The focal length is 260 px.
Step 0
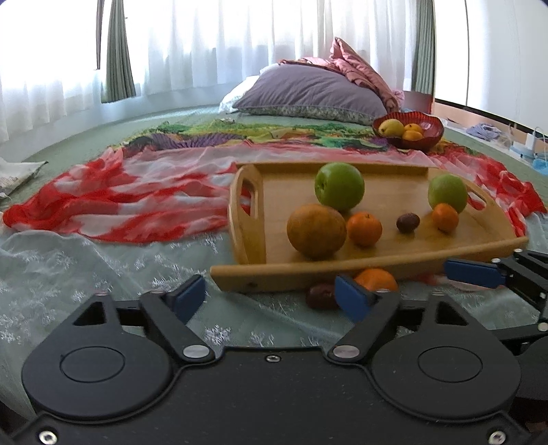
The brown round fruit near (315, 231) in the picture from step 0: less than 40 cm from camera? Yes
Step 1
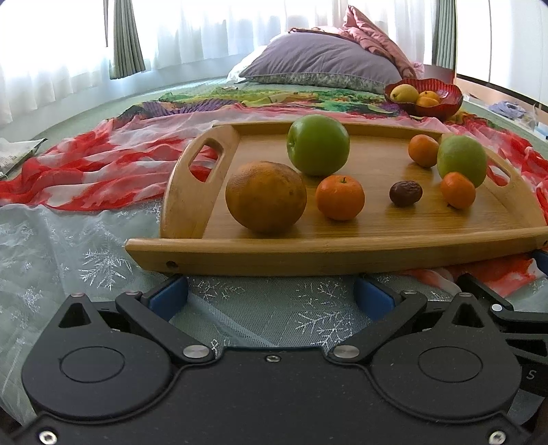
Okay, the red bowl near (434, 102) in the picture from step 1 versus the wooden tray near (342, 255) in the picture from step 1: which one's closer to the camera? The wooden tray
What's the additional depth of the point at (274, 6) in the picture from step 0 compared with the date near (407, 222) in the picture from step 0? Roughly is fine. Approx. 101 cm
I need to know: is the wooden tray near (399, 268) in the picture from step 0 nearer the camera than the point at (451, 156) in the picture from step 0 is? Yes
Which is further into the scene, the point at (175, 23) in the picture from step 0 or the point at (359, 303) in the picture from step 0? The point at (175, 23) in the picture from step 0
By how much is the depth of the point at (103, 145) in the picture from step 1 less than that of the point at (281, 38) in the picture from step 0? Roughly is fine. 102 cm
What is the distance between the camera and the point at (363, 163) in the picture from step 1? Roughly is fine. Approx. 26 cm
